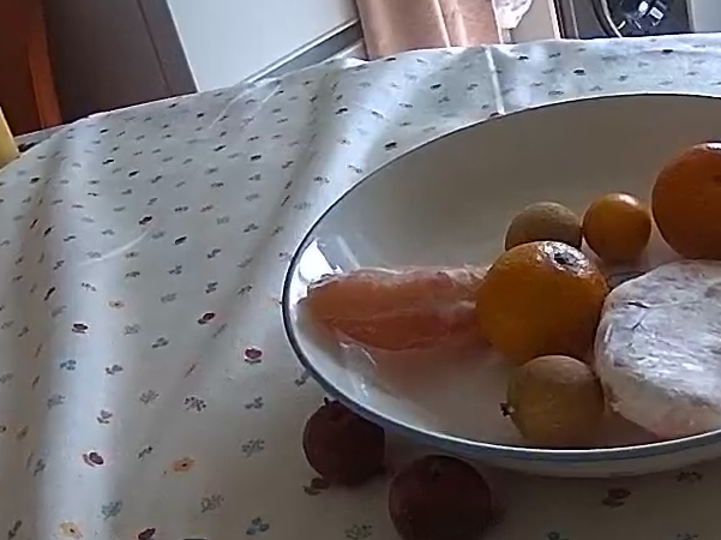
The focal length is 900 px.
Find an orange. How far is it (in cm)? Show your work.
Pixel: (541, 299)
Opposite edges: (476, 302), (604, 302)
Size in the image = 604 − 476 = 128 px
True size ≈ 3.7 cm
Distance from the camera = focal length × true size ÷ size in the image = 900 × 3.7 ÷ 128 = 26.0 cm
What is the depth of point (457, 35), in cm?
134.0
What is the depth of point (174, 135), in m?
0.556
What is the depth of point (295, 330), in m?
0.259
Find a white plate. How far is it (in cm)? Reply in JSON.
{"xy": [448, 196], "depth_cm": 33.9}
